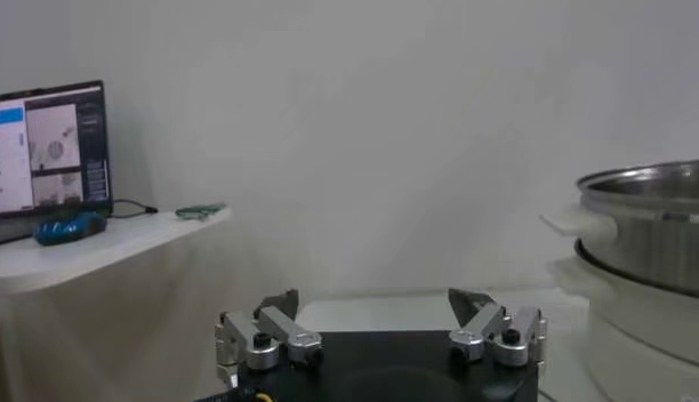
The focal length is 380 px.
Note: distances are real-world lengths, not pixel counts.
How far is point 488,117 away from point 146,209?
25.60 inches

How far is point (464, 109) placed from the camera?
2.129 ft

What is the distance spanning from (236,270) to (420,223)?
38.5 cm

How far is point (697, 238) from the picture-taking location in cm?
26.5

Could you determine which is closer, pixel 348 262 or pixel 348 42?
pixel 348 42

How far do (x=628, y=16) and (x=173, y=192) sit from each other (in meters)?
0.866

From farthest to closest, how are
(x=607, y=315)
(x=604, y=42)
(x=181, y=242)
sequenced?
(x=181, y=242) → (x=604, y=42) → (x=607, y=315)

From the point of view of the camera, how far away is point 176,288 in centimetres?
79.9

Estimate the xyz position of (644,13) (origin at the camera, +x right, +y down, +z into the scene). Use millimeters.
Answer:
(459, -291, 575)

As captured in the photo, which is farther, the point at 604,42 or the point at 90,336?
the point at 90,336

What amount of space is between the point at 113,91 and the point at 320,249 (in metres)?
0.529

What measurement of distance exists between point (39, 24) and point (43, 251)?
619mm

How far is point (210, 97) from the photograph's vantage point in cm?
73.2

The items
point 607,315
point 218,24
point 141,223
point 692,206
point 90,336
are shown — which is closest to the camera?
point 692,206

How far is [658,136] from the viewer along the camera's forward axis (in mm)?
598

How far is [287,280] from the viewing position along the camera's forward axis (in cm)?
75.5

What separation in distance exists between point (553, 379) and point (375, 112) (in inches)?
19.07

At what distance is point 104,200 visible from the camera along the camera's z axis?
26.89 inches

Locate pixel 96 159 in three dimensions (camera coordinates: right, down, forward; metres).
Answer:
(-0.464, -0.076, 0.691)

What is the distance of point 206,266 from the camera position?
781mm

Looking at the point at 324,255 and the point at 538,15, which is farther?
the point at 324,255

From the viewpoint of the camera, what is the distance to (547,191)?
2.111 feet

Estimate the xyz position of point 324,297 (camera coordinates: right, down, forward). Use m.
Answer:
(-0.049, 0.192, 0.745)
